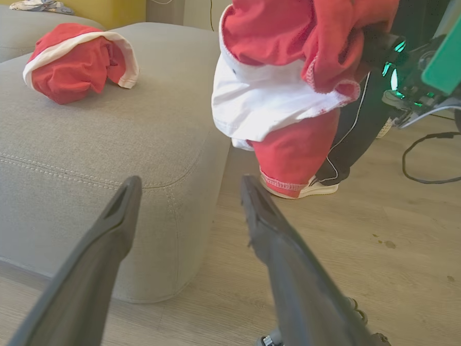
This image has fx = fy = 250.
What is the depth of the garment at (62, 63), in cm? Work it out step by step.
True size ≈ 16.7 cm
Edge pixels: (23, 73), (131, 47)
Apparent size = √((131 - 23)² + (73 - 47)²) = 111 px
Distance from the camera = focal length × true size / apparent size = 250 × 16.7 / 111 = 37.6 cm
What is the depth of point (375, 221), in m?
0.79
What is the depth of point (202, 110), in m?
0.46
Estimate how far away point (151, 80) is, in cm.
50.6
